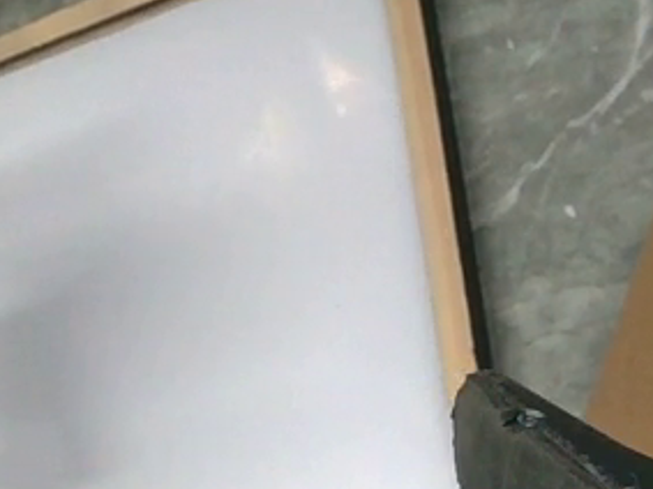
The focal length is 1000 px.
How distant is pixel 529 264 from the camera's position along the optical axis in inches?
16.71

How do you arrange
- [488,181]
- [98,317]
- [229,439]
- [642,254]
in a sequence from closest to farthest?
[642,254]
[488,181]
[229,439]
[98,317]

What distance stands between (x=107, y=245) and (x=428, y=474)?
20.8 cm

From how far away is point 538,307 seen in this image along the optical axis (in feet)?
1.384

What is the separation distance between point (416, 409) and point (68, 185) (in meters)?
0.232

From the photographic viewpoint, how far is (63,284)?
539 millimetres

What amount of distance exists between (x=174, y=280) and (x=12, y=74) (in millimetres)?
167

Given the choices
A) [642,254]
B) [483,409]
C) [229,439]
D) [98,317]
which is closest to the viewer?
[483,409]

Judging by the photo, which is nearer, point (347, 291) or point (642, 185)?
point (642, 185)

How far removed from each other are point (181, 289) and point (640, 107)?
0.230m

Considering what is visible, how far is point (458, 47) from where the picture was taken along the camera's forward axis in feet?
1.456

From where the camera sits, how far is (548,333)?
419 millimetres

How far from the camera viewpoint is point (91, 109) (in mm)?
536

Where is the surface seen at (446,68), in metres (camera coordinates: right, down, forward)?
(0.051, -0.077, 0.445)

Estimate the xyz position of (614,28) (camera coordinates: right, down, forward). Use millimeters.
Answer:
(113, -86, 414)

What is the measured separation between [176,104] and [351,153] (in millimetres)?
104

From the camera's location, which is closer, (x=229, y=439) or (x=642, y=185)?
(x=642, y=185)

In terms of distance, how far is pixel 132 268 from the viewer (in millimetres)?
518

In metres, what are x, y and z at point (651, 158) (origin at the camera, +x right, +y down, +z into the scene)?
(0.125, -0.034, 0.406)

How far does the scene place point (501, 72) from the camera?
43.4 centimetres

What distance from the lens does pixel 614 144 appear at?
412 mm

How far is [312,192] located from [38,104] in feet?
0.608

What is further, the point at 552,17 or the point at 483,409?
the point at 552,17
